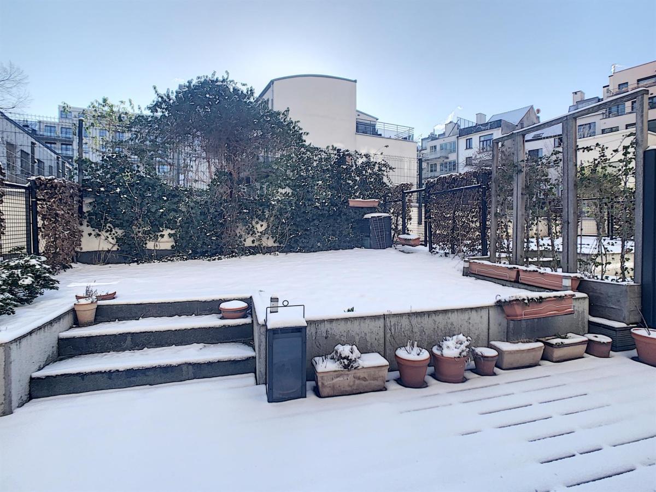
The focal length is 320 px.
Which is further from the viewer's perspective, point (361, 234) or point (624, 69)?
point (624, 69)

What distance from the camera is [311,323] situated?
2723 millimetres

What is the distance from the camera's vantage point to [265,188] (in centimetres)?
777

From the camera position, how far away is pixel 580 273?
396cm

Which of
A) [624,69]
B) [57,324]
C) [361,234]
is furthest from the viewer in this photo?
[624,69]

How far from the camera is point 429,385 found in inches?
105

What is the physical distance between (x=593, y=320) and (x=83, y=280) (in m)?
6.60

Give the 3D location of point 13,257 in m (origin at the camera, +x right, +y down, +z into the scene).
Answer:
(-3.78, 0.14, 3.88)

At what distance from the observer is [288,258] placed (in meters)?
7.18

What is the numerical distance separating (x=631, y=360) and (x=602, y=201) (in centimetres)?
185

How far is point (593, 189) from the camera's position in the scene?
153 inches

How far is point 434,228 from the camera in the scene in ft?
24.4

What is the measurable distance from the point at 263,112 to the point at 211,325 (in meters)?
5.88

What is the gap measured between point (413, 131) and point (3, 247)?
18771 millimetres

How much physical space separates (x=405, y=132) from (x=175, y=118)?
15.0 m

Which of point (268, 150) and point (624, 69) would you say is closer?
point (268, 150)

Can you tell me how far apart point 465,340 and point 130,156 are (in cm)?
725

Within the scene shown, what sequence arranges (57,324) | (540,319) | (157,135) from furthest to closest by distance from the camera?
(157,135) → (540,319) → (57,324)

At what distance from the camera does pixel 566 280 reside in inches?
138

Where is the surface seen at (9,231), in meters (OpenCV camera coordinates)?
(-4.48, -0.20, 4.54)

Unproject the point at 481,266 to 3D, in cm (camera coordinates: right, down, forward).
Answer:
(224, 30, 471)

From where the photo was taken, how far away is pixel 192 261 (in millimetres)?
6906

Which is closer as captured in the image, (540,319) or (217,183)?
(540,319)
